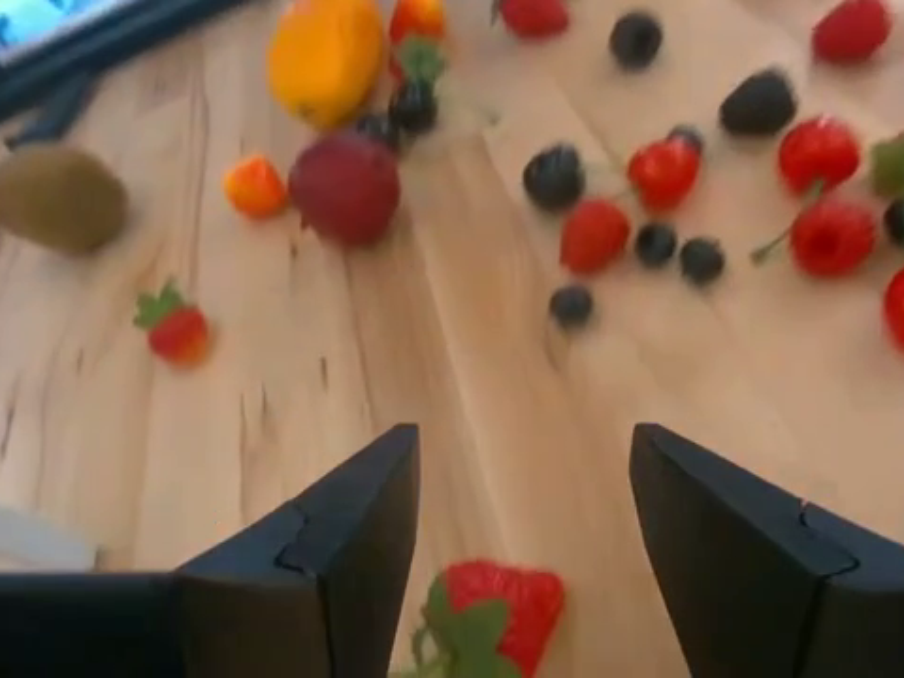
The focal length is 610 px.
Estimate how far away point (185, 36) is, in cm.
48.4
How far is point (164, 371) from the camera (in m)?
0.27
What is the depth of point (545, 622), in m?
0.15
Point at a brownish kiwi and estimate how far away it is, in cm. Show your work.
Location: (53, 198)
Edges: (38, 244), (76, 150)
Apparent size = sqrt((76 - 38)**2 + (244 - 150)**2) = 101 px
True size ~ 5.5 cm
Distance from the camera = focal length * true size / apparent size = 610 * 5.5 / 101 = 33.2 cm
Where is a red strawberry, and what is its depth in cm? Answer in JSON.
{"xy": [498, 613], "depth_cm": 14.2}
